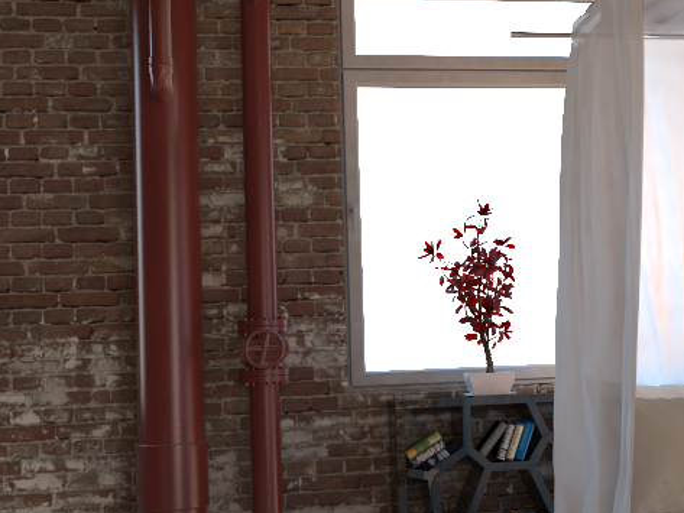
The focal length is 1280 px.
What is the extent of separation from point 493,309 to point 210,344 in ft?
3.87

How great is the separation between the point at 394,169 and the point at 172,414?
4.68ft

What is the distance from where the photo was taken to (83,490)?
531 cm

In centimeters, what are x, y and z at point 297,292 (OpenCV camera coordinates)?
(-18, 15, 544)

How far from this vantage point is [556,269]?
562 centimetres

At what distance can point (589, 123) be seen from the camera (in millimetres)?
3871

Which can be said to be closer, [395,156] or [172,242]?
[172,242]

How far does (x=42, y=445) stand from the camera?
5.32m

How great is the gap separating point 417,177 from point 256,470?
145 centimetres

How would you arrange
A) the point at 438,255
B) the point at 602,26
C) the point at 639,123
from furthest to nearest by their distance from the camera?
the point at 438,255 > the point at 602,26 > the point at 639,123

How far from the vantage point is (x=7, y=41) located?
545 cm

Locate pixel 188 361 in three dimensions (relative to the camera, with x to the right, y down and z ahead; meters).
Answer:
(-0.59, 0.41, 5.10)

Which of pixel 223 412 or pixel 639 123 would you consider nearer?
pixel 639 123

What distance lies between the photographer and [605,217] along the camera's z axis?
3.83 meters

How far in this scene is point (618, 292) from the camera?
381 cm

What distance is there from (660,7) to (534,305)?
179cm

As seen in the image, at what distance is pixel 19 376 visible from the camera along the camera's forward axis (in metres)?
5.34

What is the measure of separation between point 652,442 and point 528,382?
1.68 m

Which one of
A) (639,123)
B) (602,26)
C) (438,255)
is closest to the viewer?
(639,123)

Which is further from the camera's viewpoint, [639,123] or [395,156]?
[395,156]

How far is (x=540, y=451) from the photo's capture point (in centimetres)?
515

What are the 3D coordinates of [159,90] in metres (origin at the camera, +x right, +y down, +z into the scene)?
(-0.69, -0.63, 5.04)

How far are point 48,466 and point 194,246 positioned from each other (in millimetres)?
1066
